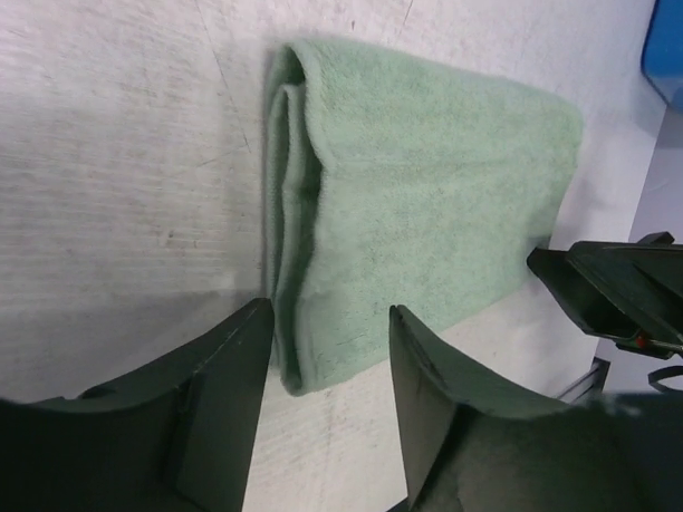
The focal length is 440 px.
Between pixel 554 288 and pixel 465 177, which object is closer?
pixel 465 177

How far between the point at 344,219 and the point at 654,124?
56.6cm

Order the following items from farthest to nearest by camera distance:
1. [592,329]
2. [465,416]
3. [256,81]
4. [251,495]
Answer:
[592,329]
[251,495]
[256,81]
[465,416]

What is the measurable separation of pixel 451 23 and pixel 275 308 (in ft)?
0.522

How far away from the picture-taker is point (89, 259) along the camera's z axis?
0.122 metres

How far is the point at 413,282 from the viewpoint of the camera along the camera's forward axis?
22.4cm

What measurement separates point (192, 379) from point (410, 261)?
151 millimetres

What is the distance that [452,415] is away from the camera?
0.062 m

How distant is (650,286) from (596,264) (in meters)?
0.034

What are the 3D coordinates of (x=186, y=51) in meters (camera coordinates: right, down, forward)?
(-0.045, -0.059, 0.127)

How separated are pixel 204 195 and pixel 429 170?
109mm

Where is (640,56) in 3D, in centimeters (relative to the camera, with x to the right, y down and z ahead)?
(30.0, -20.1, 43.7)

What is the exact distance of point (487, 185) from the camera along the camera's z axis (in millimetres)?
255

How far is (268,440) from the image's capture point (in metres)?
0.191

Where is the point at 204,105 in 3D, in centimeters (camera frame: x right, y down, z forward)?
(-4.2, -4.6, 13.5)

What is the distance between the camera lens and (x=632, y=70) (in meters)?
0.432

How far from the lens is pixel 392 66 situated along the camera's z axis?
171 millimetres

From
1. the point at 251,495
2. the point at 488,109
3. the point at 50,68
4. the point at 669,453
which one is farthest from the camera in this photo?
the point at 488,109

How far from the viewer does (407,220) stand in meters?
0.207

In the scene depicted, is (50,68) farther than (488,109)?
No

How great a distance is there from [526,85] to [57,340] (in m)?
0.278

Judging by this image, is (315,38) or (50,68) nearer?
(50,68)

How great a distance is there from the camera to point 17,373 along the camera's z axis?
116 mm
